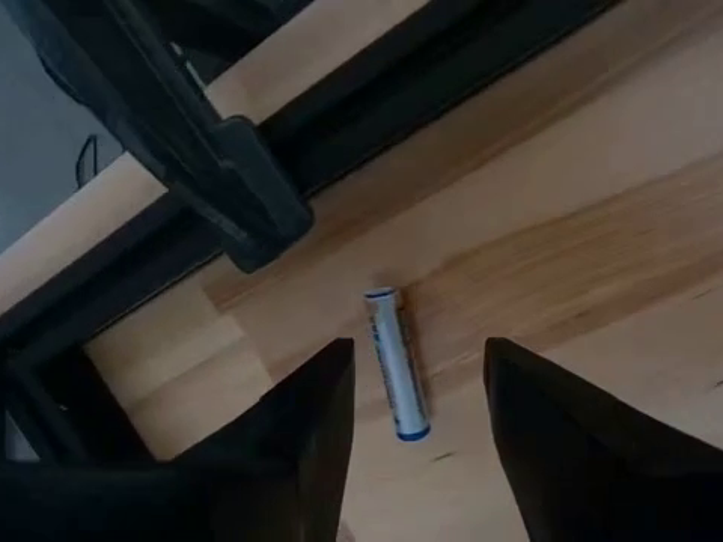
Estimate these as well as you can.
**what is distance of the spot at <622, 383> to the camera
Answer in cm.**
Roughly 12.5 cm from the viewpoint.

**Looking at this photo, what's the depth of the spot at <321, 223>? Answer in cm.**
About 13.5 cm from the camera.

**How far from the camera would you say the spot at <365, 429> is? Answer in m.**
Its depth is about 0.147 m.

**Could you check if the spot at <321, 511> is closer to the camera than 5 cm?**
No

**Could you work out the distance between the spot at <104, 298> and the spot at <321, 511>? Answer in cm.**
They're about 9.7 cm apart.

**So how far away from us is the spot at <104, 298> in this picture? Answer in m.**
It's 0.137 m away.

